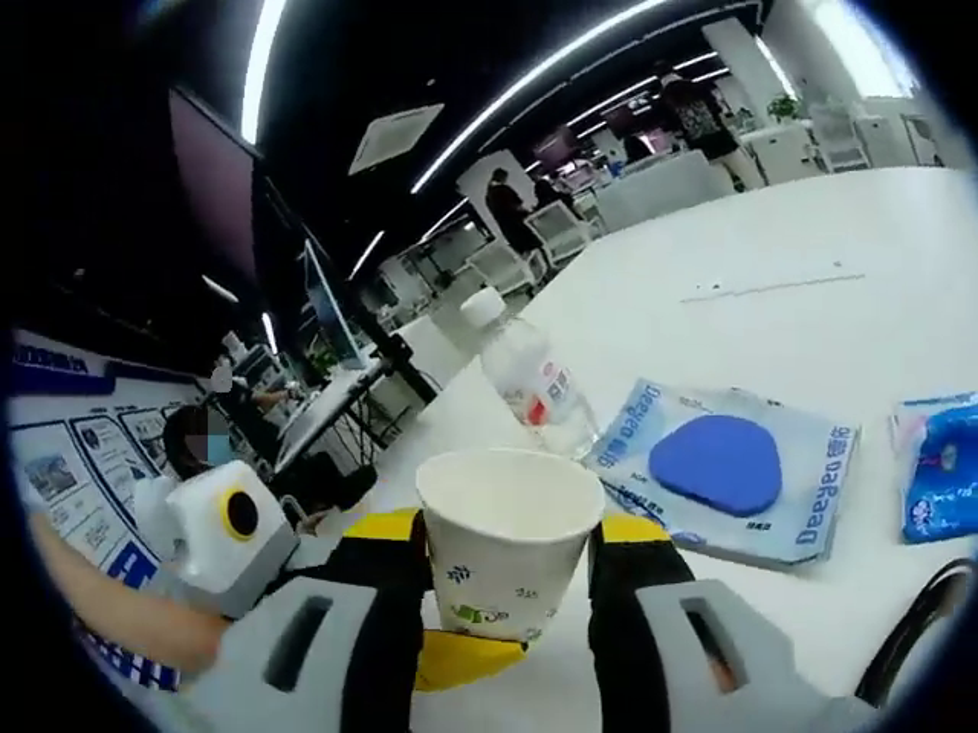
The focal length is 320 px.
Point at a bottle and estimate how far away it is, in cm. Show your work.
Location: (538, 388)
Opposite edges: (500, 394), (553, 359)
Span in pixels = √((553 − 500)² + (394 − 359)²) = 64 px
Real span ≈ 5.1 cm
Distance = focal length × real span / span in pixels = 320 × 5.1 / 64 = 25.5 cm
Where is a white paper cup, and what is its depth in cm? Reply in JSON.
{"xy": [508, 571], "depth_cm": 8.1}
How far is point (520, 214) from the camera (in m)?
3.04
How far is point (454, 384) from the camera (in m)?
0.68
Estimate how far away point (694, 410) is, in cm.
23.7
